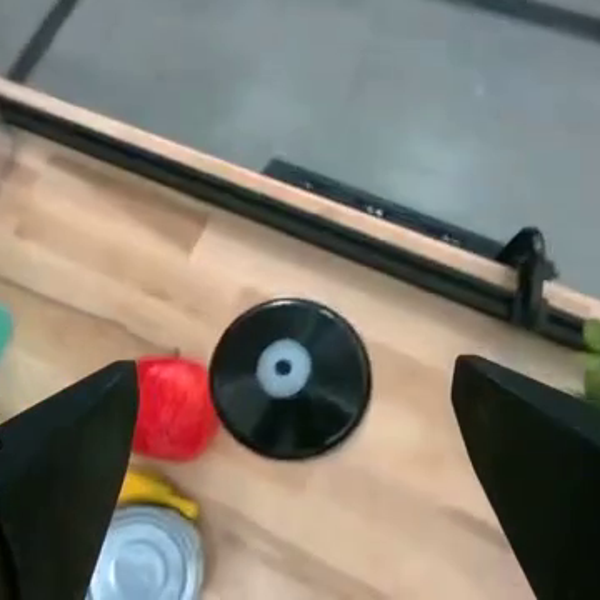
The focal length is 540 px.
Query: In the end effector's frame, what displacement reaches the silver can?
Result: Left: 8.5 cm, down: 24.9 cm, forward: 18.9 cm
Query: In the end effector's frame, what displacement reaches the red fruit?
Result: Left: 6.4 cm, down: 14.9 cm, forward: 20.8 cm
